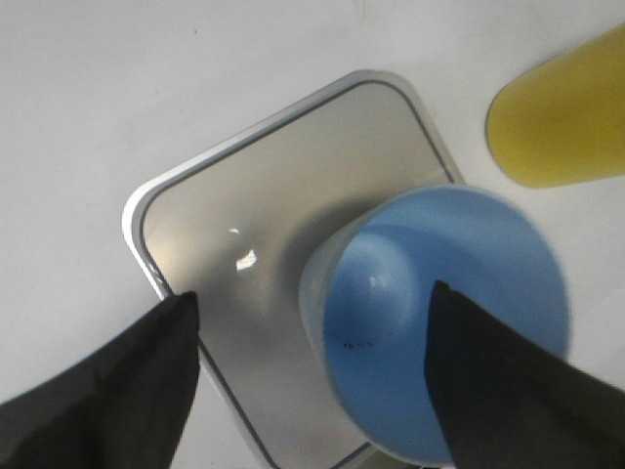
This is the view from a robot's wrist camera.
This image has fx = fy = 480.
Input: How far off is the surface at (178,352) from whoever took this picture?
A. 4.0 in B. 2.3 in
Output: A.
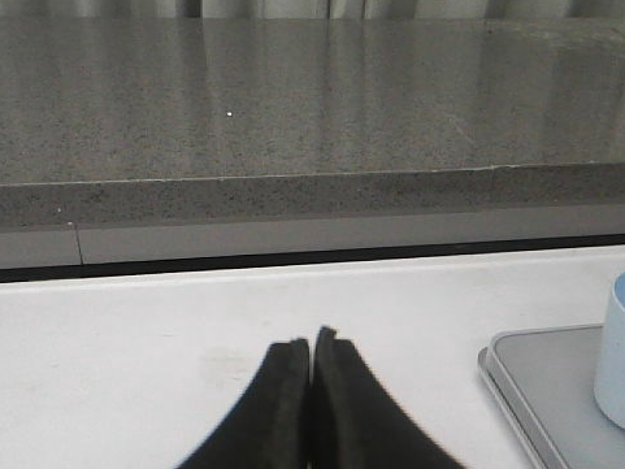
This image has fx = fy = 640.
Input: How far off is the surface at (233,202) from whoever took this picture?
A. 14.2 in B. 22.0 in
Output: B.
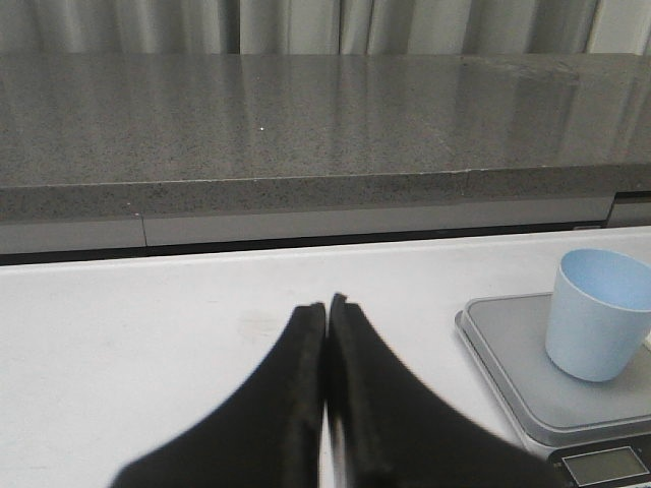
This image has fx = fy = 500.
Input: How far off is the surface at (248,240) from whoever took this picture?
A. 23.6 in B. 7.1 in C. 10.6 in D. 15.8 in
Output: A.
